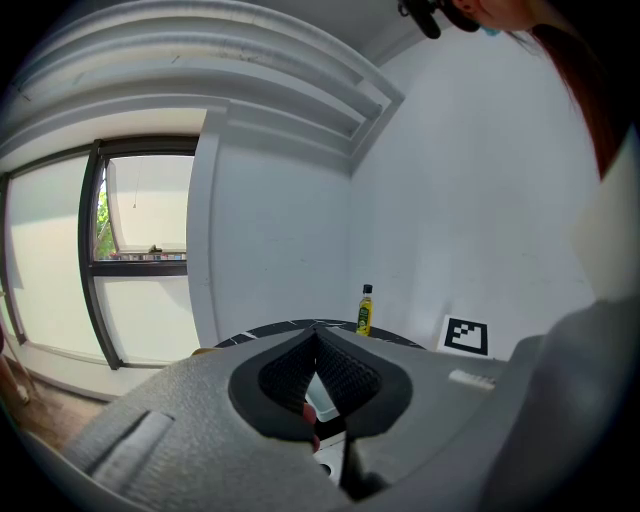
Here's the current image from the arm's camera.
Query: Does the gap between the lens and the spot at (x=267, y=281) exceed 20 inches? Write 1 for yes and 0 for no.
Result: 1
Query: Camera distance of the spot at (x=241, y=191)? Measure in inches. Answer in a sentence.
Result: I'd say 28.5 inches.
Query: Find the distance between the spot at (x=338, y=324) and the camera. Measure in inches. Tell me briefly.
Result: Around 23.9 inches.
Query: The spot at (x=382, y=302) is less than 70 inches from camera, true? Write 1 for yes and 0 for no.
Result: 1
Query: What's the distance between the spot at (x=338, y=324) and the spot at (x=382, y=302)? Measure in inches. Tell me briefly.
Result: Roughly 16.4 inches.
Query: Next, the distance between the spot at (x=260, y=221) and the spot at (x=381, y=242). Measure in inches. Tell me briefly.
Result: ~28.4 inches
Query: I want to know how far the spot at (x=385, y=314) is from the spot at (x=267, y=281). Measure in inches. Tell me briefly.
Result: 29.3 inches
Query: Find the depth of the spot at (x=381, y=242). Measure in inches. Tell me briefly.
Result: Roughly 34.9 inches.
